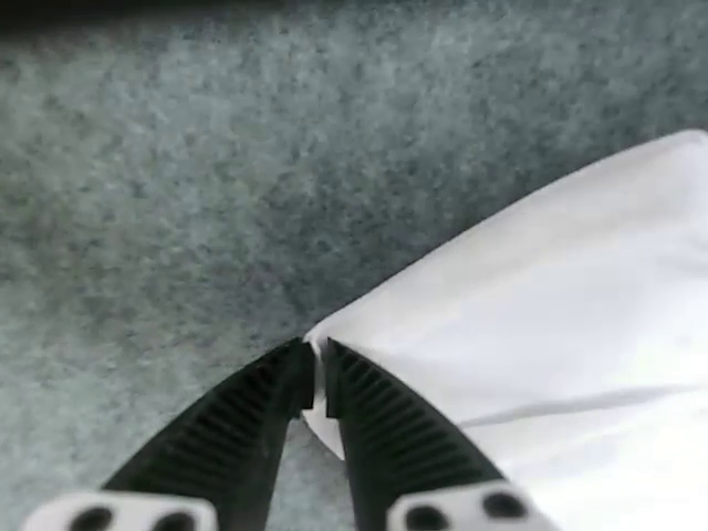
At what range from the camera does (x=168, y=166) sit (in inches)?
4.25

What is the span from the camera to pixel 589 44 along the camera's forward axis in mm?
92

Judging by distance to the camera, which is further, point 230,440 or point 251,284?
point 251,284

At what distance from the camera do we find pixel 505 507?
0.07m

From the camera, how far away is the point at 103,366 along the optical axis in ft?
0.44

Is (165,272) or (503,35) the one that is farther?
(165,272)

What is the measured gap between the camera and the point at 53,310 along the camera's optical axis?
12.7 cm

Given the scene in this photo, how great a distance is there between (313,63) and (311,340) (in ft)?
0.21

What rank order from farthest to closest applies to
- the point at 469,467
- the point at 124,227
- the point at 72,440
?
the point at 72,440 → the point at 124,227 → the point at 469,467

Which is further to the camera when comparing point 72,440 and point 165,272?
point 72,440

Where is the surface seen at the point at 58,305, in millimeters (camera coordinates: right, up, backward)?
(-73, -11, -127)

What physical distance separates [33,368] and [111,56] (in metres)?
0.09

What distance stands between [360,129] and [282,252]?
3.3 centimetres

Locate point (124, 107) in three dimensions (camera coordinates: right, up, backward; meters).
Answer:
(-0.045, 0.031, -0.103)

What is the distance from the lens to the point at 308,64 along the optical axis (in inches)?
3.81

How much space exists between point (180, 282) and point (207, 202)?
23mm

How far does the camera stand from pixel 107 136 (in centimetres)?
10.6

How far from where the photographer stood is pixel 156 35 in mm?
96

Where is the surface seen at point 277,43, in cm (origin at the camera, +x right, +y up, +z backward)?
(-1.3, 4.1, -9.5)

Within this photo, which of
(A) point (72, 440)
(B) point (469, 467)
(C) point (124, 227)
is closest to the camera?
(B) point (469, 467)

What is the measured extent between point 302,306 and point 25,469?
4.33 inches

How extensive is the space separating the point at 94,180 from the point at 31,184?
0.048 ft

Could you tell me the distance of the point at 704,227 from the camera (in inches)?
4.52
